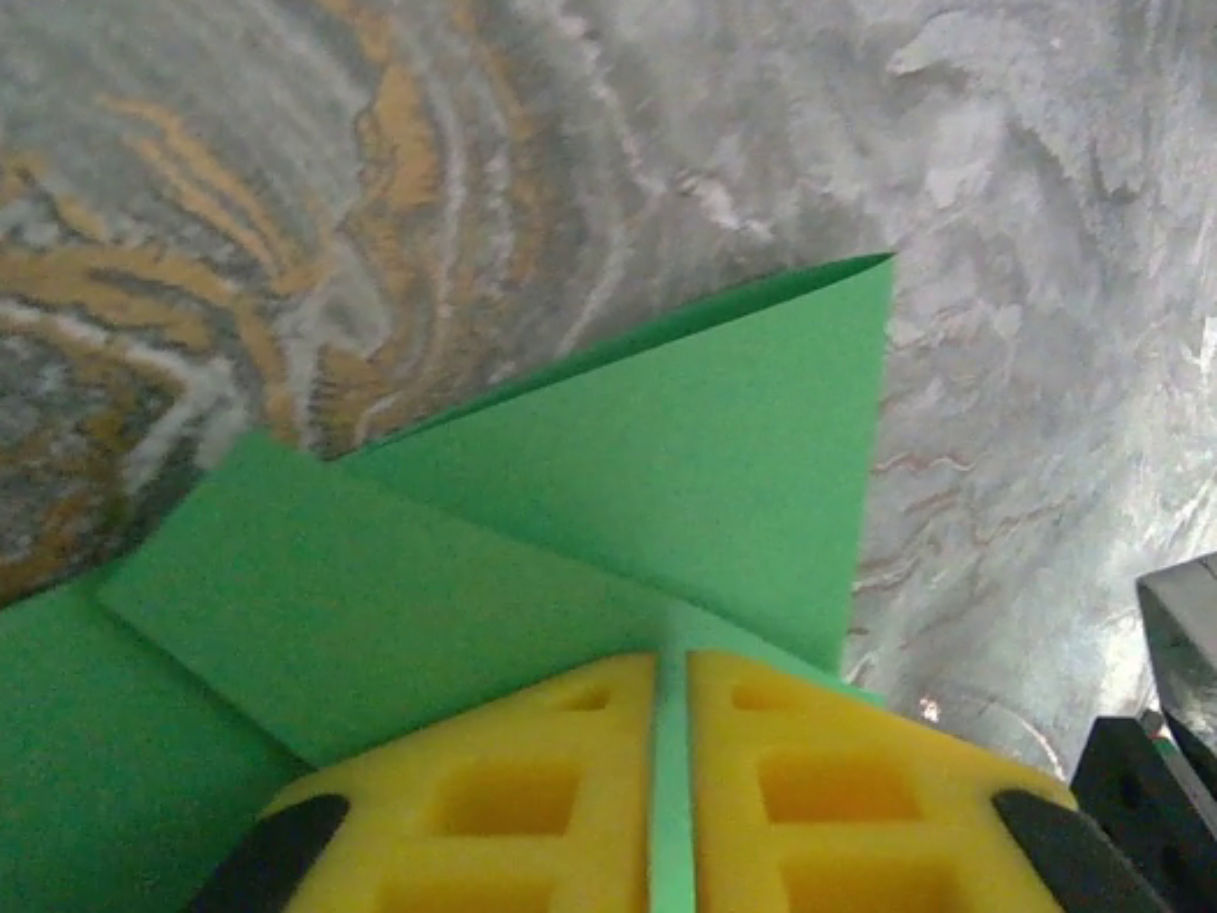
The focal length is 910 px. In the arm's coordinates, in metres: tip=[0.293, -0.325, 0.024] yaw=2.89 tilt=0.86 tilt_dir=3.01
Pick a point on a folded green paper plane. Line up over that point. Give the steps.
Folded green paper plane: pixel (596, 522)
Where the gripper would land: (604, 665)
Offset right in the image ≈ -0.006 m
Offset up in the image ≈ 0.022 m
Image right, in the arm's axes = (cos(yaw), sin(yaw)) = (cos(2.89), sin(2.89)) = (-0.969, 0.249)
Image up, in the arm's axes = (-sin(yaw), cos(yaw)) = (-0.249, -0.969)
Move = offset right · image right + offset up · image up = -0.006 · (-0.969, 0.249) + 0.022 · (-0.249, -0.969) = (0.000, -0.023) m
Goal = tip + move = (0.293, -0.325) + (0.000, -0.023) = (0.293, -0.348) m
Length of the move = √(0.000² + (-0.023)²) = 0.023 m
Lined up before moving (within 0.02 m)? 0.023 ≥ 0.02, so no
